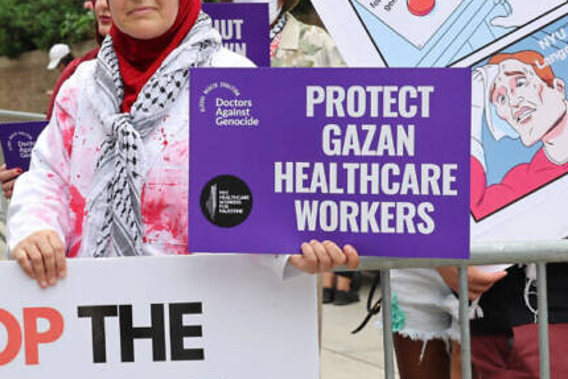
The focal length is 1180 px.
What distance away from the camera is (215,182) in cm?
253

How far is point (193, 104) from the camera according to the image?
2492mm

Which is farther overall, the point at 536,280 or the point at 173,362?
the point at 536,280

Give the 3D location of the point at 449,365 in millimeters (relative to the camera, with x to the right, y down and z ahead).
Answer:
(554, 592, 4094)

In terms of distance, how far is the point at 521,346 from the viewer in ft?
10.6

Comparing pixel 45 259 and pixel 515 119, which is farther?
pixel 515 119

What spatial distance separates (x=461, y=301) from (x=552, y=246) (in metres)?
0.24

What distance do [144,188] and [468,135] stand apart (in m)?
0.78

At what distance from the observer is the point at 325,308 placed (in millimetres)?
9264

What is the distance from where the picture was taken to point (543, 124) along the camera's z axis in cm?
306

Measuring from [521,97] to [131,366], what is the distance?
4.04 feet

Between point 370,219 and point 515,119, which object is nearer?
point 370,219

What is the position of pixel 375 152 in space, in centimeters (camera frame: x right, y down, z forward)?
(19, -8, 255)

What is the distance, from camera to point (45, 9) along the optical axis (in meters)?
24.4

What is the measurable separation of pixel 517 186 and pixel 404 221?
0.57 m

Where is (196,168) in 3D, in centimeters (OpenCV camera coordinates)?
(-19, -5, 252)

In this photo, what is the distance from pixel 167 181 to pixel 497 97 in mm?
907

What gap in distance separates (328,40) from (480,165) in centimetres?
232

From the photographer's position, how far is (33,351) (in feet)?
8.65

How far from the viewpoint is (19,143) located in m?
5.43

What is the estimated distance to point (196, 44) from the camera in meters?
2.91
